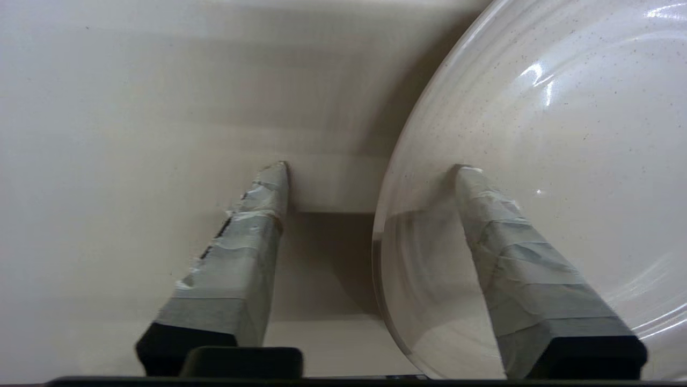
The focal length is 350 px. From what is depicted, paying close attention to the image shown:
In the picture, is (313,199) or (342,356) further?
(342,356)

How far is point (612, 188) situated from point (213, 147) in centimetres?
16.8

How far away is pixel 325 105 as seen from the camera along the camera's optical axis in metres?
0.122

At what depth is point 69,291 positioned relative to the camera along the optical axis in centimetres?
14.6

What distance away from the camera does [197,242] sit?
14.2 cm

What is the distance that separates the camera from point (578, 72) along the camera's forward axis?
12.7cm

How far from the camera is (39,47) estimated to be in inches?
4.08

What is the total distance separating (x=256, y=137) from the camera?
12.4cm

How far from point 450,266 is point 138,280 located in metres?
0.137

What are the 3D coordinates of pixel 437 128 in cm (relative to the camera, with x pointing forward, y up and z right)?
(13.1, 2.6, 3.5)

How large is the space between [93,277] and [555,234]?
205 millimetres

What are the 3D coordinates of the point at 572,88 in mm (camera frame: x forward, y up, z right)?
(129, 41, 85)

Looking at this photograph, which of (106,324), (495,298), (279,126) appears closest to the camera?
(495,298)

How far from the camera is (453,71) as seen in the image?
0.121 metres

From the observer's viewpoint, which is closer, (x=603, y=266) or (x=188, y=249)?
(x=188, y=249)

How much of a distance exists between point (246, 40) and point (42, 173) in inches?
3.42

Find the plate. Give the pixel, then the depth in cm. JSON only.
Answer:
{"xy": [536, 161], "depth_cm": 14.2}

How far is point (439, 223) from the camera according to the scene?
0.150 meters
